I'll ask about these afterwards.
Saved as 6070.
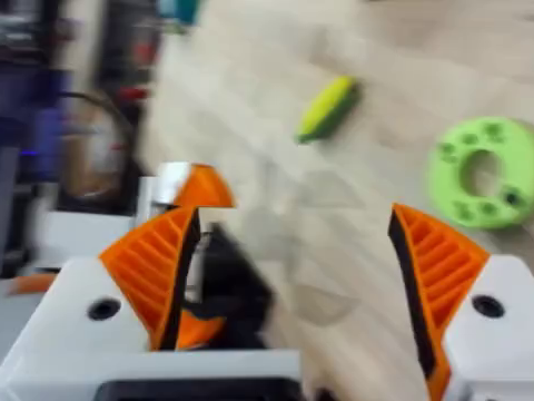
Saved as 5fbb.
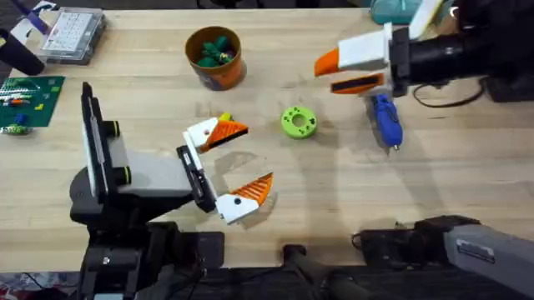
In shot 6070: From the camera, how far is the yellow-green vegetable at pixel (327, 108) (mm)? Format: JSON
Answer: {"estimate_mm": 443}
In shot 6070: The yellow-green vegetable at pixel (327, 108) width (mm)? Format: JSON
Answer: {"estimate_mm": 42}
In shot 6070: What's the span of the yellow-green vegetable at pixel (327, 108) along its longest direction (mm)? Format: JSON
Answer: {"estimate_mm": 92}
